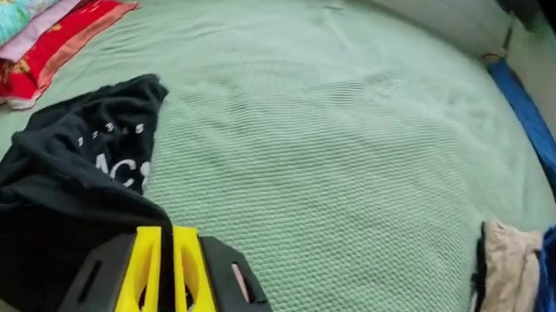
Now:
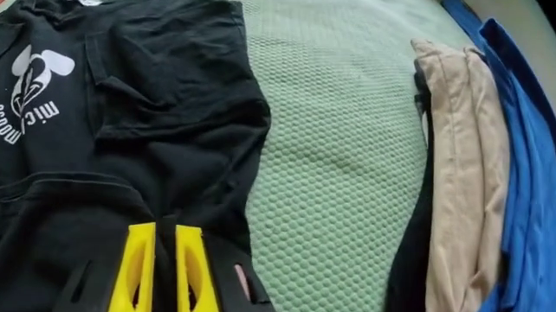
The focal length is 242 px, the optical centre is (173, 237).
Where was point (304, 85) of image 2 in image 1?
[390, 282]
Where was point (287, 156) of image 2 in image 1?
out of view
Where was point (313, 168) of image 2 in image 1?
out of view
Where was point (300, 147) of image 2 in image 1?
out of view
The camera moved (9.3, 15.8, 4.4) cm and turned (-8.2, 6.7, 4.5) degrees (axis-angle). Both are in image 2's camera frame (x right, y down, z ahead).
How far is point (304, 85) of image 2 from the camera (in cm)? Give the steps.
In image 1: (390, 282)
Lens distortion: too large to triangulate
Estimated depth ~ 20.0 cm
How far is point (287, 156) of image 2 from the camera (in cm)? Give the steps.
In image 1: out of view, so can't triangulate
Estimated depth ~ 18.8 cm
